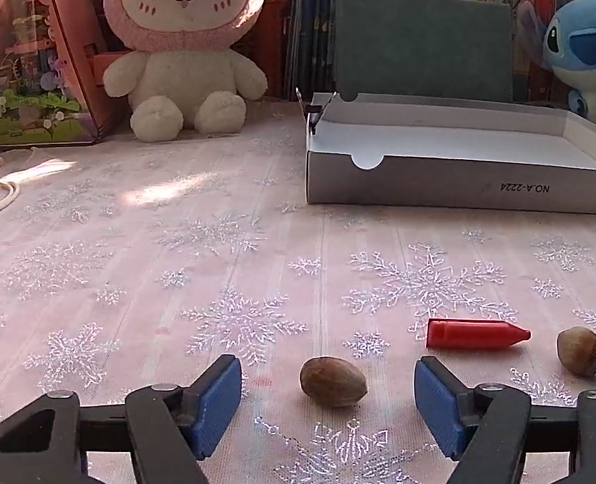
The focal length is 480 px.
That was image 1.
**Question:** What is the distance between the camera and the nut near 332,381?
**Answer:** about 158 millimeters

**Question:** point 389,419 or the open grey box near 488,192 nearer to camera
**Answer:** point 389,419

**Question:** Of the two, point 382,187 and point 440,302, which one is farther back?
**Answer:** point 382,187

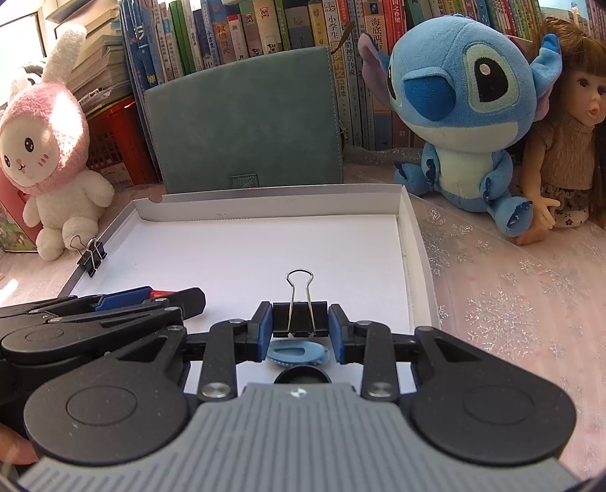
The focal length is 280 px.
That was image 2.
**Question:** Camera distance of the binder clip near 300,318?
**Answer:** about 148 millimeters

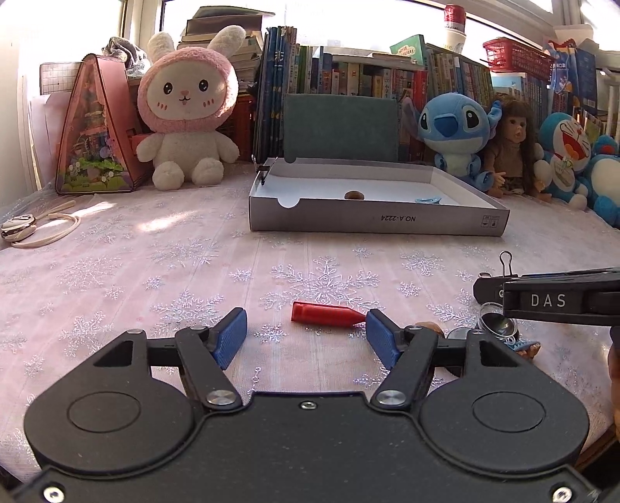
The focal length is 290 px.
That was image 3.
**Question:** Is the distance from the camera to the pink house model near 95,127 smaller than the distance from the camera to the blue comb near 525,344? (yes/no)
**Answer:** no

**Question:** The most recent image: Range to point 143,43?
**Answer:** about 588 millimeters

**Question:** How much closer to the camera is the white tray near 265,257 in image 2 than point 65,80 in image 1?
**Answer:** 197 millimeters

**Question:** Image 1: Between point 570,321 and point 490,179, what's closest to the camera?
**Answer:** point 570,321

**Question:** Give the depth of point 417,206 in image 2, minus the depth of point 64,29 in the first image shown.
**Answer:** -147 millimeters

